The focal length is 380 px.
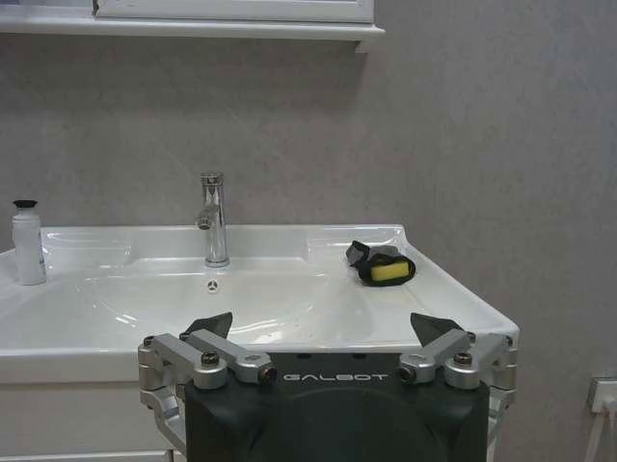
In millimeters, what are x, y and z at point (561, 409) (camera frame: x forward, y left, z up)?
(985, -680, -465)

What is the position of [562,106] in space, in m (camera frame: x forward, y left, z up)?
(0.817, -0.567, 0.280)

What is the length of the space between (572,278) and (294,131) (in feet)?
2.471

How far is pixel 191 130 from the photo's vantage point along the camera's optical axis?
78.5 cm

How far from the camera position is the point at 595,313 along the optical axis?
36.49 inches

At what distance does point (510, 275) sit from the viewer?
0.898 m

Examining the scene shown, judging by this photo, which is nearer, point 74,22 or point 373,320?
point 373,320

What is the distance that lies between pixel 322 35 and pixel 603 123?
662mm

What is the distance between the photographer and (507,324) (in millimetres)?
426

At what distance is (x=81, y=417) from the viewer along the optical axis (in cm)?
40.7

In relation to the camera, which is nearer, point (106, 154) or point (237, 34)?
point (237, 34)

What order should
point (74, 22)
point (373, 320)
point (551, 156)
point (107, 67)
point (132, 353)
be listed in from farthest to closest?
point (551, 156)
point (107, 67)
point (74, 22)
point (373, 320)
point (132, 353)

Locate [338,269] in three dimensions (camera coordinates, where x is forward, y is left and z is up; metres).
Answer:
(0.747, -0.070, -0.072)

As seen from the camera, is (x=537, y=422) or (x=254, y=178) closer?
(x=254, y=178)

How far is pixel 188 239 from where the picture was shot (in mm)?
807

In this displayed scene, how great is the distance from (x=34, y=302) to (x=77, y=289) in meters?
0.081

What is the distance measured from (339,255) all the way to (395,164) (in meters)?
0.238

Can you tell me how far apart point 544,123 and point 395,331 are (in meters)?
0.642

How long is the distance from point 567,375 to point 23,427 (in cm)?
114.1

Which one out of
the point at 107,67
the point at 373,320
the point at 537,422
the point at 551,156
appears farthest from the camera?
the point at 537,422

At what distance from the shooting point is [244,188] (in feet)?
2.686

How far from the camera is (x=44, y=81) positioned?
0.749m

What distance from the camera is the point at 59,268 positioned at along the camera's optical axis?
0.741 metres
